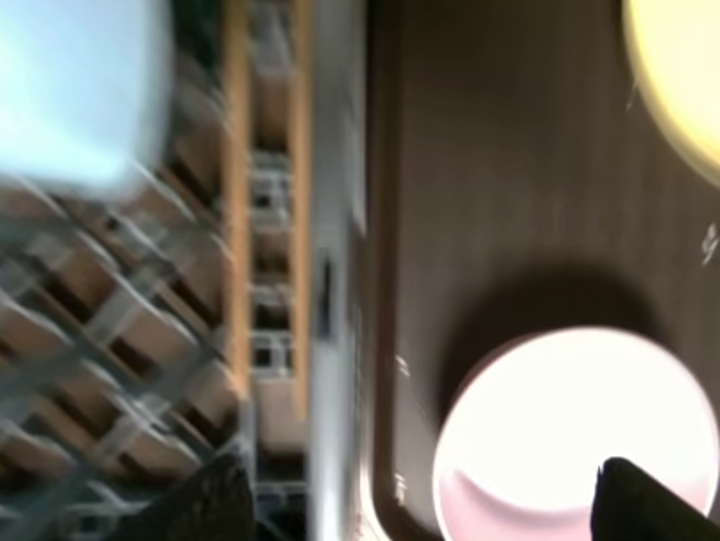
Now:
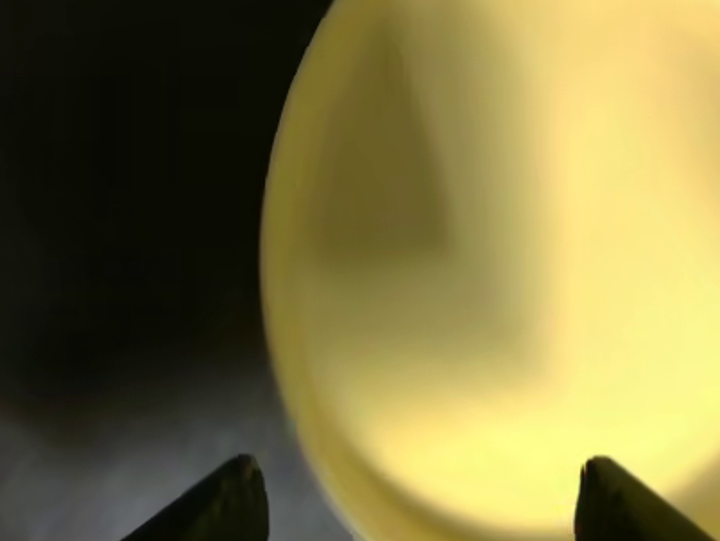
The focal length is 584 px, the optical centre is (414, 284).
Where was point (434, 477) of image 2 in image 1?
[692, 125]
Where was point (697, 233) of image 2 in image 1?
out of view
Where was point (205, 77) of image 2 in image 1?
out of view
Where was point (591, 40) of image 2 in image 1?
out of view
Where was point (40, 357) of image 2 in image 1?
[517, 34]
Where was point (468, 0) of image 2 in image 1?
out of view
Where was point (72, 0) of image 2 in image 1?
out of view
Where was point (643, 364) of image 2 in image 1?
out of view
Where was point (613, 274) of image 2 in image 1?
out of view
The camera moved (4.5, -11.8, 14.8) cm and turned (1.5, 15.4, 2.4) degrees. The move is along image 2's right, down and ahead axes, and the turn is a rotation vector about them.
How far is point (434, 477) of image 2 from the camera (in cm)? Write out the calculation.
Same point in image 1: (692, 125)
Lens distortion: small
Corrected for the turn = (692, 125) rotated by (-1.5, -15.4, -2.4) degrees = (511, 146)
Disparity in y = 146 - 477 = -331 px
Pixels from centre = 146 - 284 = -138 px
Depth = (focal length * move down - pixels from centre * move ahead) / disparity = (584 * (-11.8) - (-138) * 14.8) / (-331) = (-6891.2 - (-2042.4)) / (-331) = -4848.8 / (-331) = 14.6 cm
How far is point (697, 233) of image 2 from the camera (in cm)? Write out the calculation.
Same point in image 1: out of view, so can't triangulate
Depth ≈ 17.1 cm
